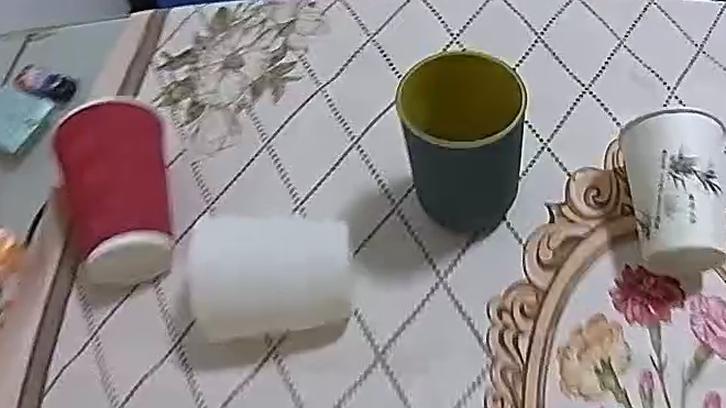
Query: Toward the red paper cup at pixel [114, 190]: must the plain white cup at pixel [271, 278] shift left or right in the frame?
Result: Left
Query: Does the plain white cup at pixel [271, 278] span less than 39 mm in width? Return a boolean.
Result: False
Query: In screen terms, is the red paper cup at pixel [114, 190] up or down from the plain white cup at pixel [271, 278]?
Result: Up
